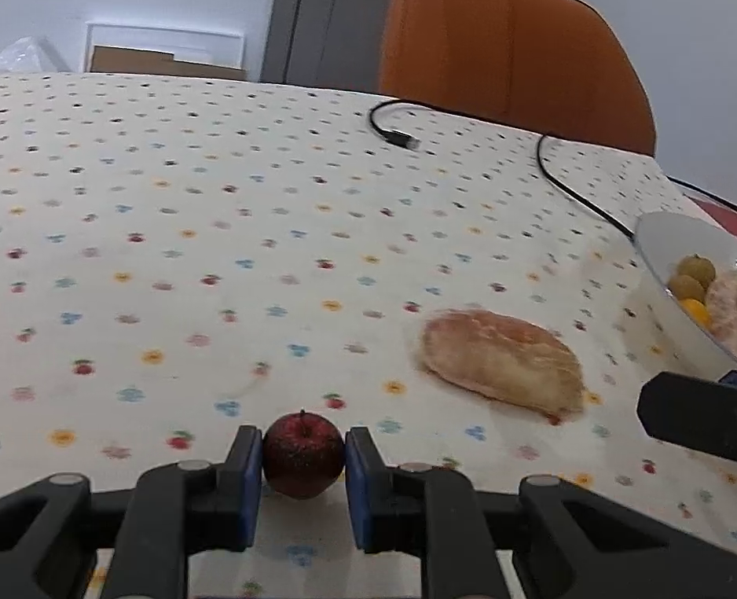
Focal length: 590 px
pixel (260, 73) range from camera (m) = 1.60
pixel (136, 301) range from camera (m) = 0.22
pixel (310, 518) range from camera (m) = 0.16
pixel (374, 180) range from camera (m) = 0.36
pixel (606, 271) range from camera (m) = 0.35
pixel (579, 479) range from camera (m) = 0.20
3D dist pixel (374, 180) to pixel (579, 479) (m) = 0.23
